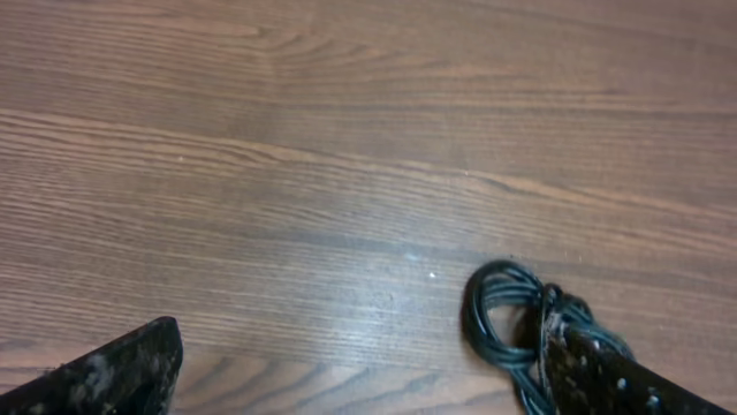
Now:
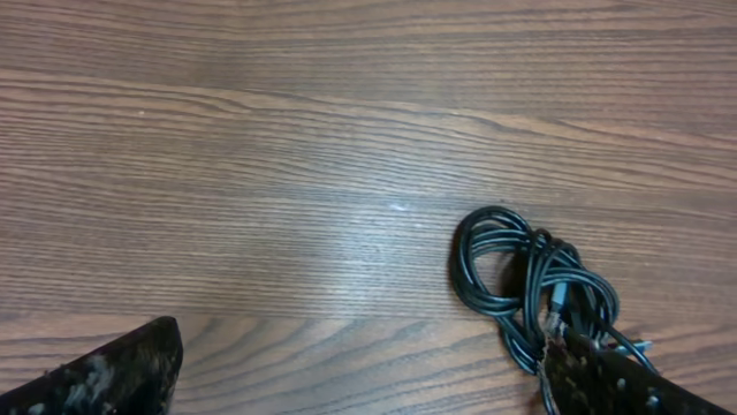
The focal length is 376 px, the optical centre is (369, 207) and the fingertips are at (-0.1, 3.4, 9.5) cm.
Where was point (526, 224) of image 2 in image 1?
[537, 279]
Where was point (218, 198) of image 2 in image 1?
[241, 239]
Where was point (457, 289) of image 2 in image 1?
[471, 340]
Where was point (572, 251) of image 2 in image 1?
[584, 307]
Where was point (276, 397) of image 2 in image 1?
out of view
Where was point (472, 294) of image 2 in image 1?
[486, 344]
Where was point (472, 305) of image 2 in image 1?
[486, 357]
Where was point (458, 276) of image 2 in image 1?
[471, 325]
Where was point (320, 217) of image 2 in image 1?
[337, 262]
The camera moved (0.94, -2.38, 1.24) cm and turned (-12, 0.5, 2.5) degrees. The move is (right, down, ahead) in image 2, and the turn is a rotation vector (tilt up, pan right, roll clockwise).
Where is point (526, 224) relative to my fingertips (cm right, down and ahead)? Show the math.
Same point in image 1: (537, 279)
Lens distortion: small
Corrected for the turn = (537, 279) rotated by (12, -0.5, -2.5) degrees = (532, 192)
Parallax in y = 192 − 224 = -32 px
Pixels from centre = 192 − 207 = -15 px
Depth = (focal length × move down − pixels from centre × move ahead) ÷ parallax = (376 × (-2.38) − (-15) × 1.24) ÷ (-32) = (-894.88 − (-18.6)) ÷ (-32) = -876.28 ÷ (-32) = 27.4 cm
Right of the camera = (x − centre x) × depth ÷ focal length = (526 − 369) × 27.4 ÷ 376 = 11.4 cm
Down from the camera = (y − centre y) × depth ÷ focal length = (224 − 207) × 27.4 ÷ 376 = 1.2 cm
From the fingertips = (right, down, depth) − fingertips = (11.4, 1.2, 27.4) − (-0.1, 3.4, 9.5) = (11.5, -2.2, 17.9) cm
Between the fingers? no
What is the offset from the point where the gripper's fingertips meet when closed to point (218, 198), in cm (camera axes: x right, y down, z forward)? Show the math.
Same point in image 1: (241, 239)
Lens distortion: small
Corrected for the turn = (241, 239) rotated by (12, -0.5, -2.5) degrees = (237, 166)
Parallax in y = 166 − 198 = -32 px
Pixels from centre = 166 − 207 = -41 px
Depth = (focal length × move down − pixels from centre × move ahead) ÷ parallax = (376 × (-2.38) − (-41) × 1.24) ÷ (-32) = (-894.88 − (-50.84)) ÷ (-32) = -844.04 ÷ (-32) = 26.4 cm
Right of the camera = (x − centre x) × depth ÷ focal length = (218 − 369) × 26.4 ÷ 376 = -10.6 cm
Down from the camera = (y − centre y) × depth ÷ focal length = (198 − 207) × 26.4 ÷ 376 = -0.6 cm
From the fingertips = (right, down, depth) − fingertips = (-10.6, -0.6, 26.4) − (-0.1, 3.4, 9.5) = (-10.5, -4.0, 16.9) cm
Between the fingers? no
